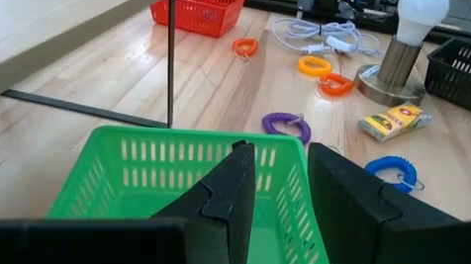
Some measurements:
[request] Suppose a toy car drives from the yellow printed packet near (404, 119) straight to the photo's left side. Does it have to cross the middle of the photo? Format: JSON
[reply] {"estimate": "yes"}
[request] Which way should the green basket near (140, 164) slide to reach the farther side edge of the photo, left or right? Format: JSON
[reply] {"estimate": "right"}
